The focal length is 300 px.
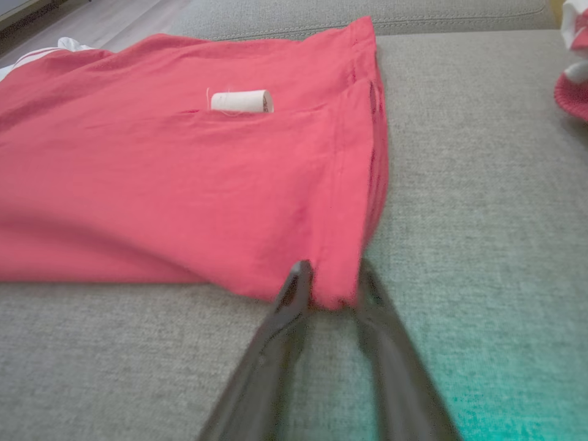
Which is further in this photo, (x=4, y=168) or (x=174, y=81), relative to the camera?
(x=174, y=81)

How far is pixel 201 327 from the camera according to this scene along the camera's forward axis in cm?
9.5

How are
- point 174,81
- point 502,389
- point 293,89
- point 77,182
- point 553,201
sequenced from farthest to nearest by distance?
point 174,81
point 293,89
point 77,182
point 553,201
point 502,389

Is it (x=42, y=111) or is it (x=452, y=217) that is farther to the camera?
(x=42, y=111)

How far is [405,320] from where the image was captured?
0.085 m

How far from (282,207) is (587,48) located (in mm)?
137

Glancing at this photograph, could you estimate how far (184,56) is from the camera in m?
0.229

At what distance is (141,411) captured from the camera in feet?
0.274

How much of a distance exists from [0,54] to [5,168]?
255.7cm

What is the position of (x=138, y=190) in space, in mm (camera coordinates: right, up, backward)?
(-64, 12, -132)

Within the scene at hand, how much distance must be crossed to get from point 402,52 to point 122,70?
0.197 meters

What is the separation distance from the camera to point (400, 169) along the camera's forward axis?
4.85 inches

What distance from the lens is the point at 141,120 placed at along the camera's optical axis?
167 mm

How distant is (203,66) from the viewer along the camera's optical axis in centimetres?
21.3

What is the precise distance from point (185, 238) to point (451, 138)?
4.67 inches

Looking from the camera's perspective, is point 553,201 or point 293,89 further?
point 293,89

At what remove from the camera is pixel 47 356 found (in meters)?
0.099

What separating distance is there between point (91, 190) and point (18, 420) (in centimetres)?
8.5

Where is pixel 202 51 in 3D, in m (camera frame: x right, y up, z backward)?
(-0.064, 0.120, -0.231)

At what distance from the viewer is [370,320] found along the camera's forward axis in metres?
0.070

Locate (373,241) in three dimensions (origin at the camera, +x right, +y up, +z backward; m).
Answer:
(0.028, -0.007, -0.104)

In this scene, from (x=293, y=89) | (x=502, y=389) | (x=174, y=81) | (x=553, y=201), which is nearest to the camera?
(x=502, y=389)

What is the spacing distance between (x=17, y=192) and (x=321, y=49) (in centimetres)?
18.8
